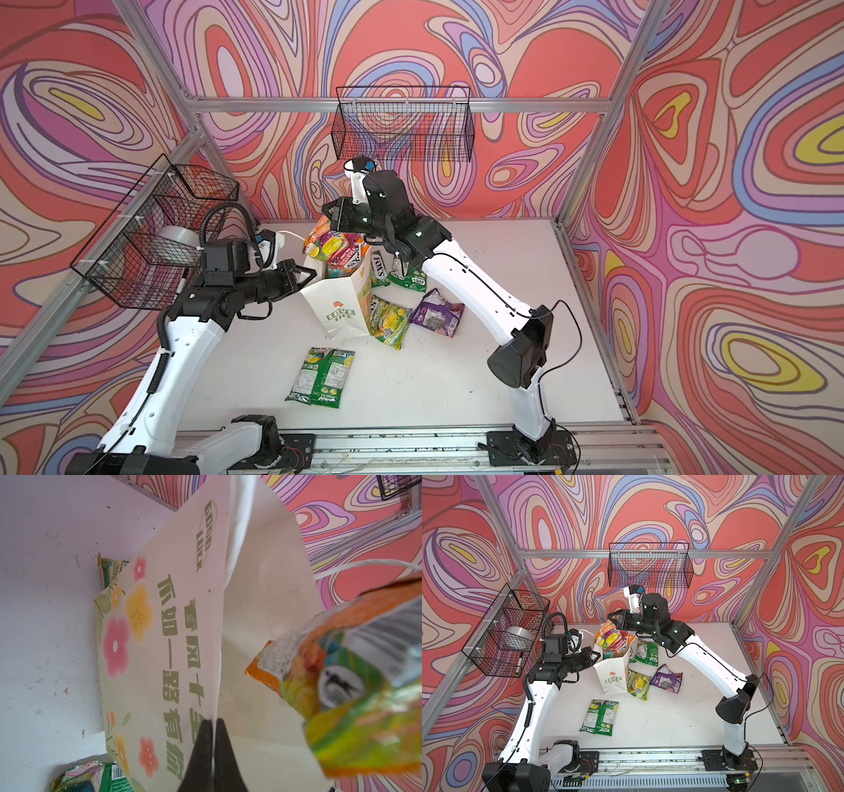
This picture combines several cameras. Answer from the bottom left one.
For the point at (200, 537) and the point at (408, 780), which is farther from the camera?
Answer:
Farther: the point at (408, 780)
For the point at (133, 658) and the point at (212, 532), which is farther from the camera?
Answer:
Farther: the point at (133, 658)
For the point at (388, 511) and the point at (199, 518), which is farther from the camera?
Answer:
Farther: the point at (388, 511)
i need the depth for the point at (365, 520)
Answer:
Around 64.6 cm.
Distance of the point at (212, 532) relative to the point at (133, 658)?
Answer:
About 12.4 cm apart.
